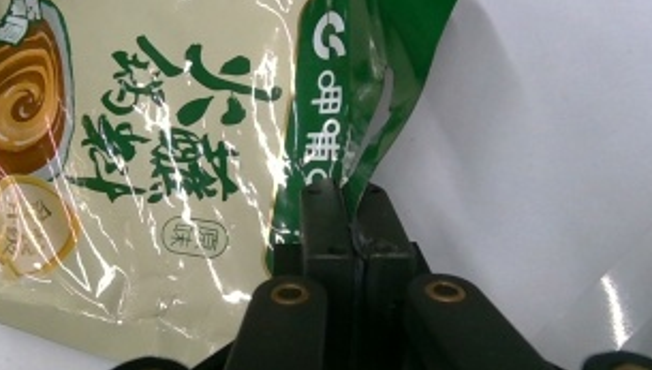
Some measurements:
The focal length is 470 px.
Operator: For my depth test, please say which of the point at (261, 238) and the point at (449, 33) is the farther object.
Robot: The point at (449, 33).
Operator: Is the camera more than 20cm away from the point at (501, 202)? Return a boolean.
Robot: False
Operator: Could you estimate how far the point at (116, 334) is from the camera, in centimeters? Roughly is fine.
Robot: Around 12cm.
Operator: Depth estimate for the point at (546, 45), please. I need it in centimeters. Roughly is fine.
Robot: Around 12cm.
